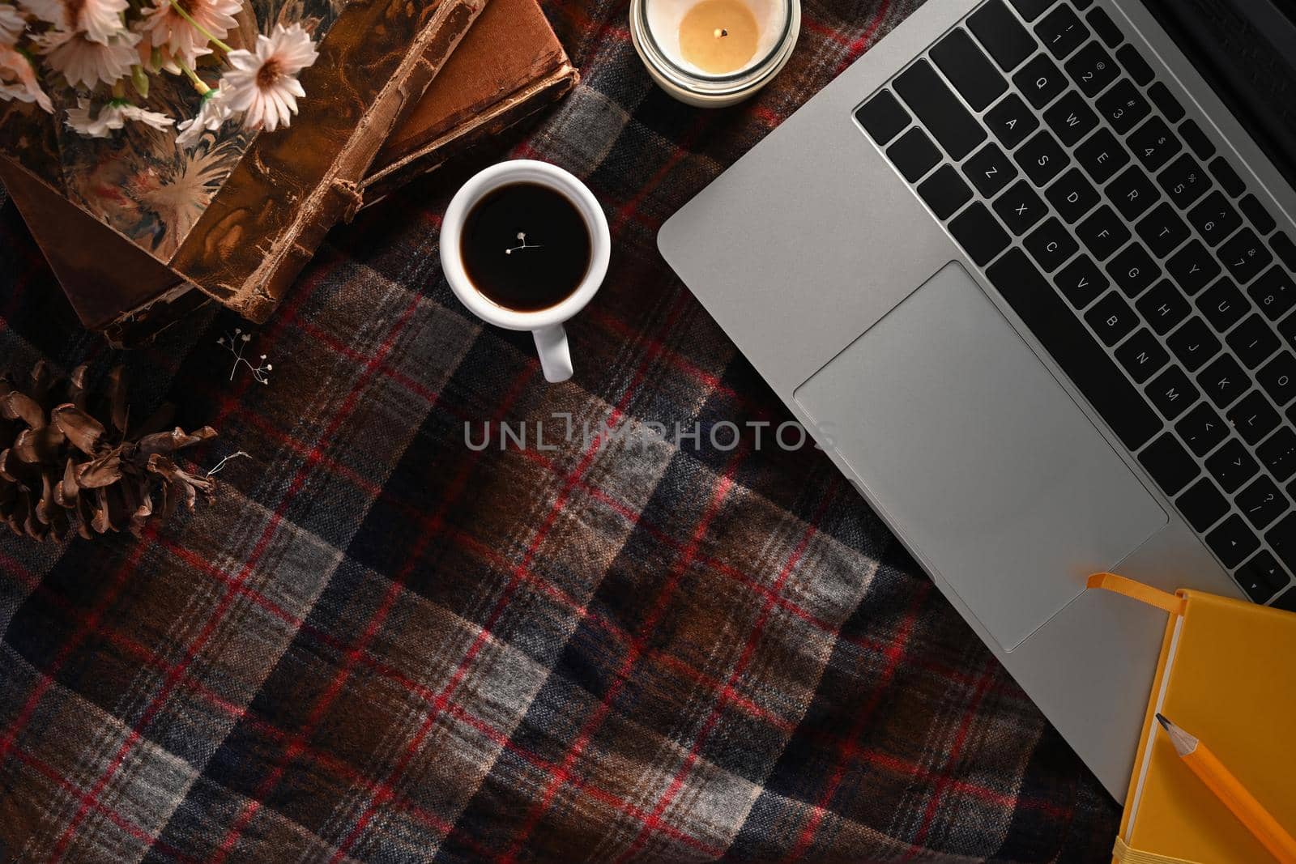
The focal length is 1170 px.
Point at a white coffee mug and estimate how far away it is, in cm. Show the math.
Position in the image: (537, 317)
Edge pixels: (503, 162), (560, 380)
Size in the image = √((560 − 503)² + (380 − 162)²) = 225 px
Actual size ≈ 8.6 cm
Depth = focal length × actual size / size in the image = 1170 × 8.6 / 225 = 44.7 cm
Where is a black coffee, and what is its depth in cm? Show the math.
Position in the image: (525, 246)
Edge pixels: (468, 213), (581, 280)
Size in the image = √((581 − 468)² + (280 − 213)²) = 131 px
Actual size ≈ 5.2 cm
Depth = focal length × actual size / size in the image = 1170 × 5.2 / 131 = 46.4 cm
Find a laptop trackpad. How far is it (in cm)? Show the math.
Position in the image: (980, 456)
Edge pixels: (871, 328), (1081, 589)
Size in the image = √((1081 − 871)² + (589 − 328)²) = 335 px
Actual size ≈ 13.5 cm
Depth = focal length × actual size / size in the image = 1170 × 13.5 / 335 = 47.1 cm
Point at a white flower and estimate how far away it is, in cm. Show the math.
Position in the image: (269, 78)
Edge pixels: (244, 127), (300, 25)
Size in the image = √((300 − 244)² + (127 − 25)²) = 116 px
Actual size ≈ 4.0 cm
Depth = focal length × actual size / size in the image = 1170 × 4.0 / 116 = 40.3 cm
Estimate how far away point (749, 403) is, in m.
0.505
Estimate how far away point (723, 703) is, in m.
0.507
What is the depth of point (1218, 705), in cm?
47.5
